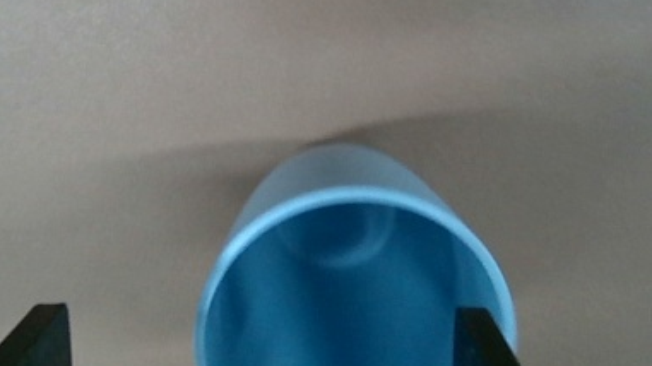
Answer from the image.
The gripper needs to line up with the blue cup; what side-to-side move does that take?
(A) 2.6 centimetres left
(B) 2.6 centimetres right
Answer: (B)
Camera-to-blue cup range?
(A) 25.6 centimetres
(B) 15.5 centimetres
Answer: (A)
